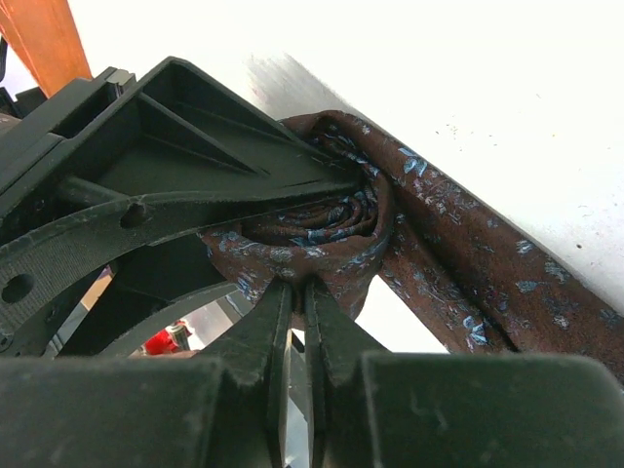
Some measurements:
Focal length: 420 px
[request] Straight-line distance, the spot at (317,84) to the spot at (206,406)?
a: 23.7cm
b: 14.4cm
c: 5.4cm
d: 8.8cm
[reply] b: 14.4cm
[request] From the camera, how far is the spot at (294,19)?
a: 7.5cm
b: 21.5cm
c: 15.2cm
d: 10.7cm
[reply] c: 15.2cm
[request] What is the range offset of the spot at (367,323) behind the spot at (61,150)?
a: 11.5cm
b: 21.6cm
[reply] a: 11.5cm
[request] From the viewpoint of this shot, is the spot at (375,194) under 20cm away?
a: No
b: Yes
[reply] b: Yes
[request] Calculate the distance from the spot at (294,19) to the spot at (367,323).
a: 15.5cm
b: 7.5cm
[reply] a: 15.5cm
